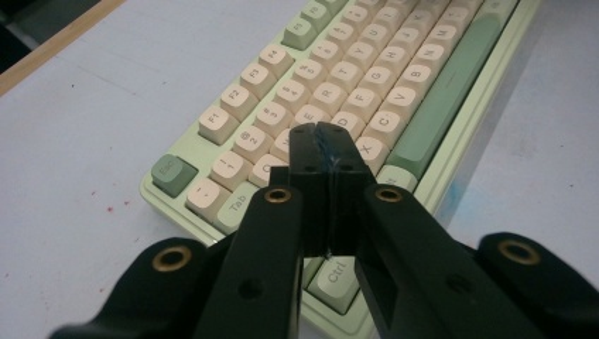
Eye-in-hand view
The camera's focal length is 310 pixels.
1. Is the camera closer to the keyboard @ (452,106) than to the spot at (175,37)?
Yes.
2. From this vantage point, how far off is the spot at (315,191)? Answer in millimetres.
84 mm.
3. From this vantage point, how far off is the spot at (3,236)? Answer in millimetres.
211 mm.
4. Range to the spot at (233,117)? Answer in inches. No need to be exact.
7 in.
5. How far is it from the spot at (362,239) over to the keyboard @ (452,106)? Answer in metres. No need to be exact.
0.11 m.
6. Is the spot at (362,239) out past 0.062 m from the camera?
Yes.
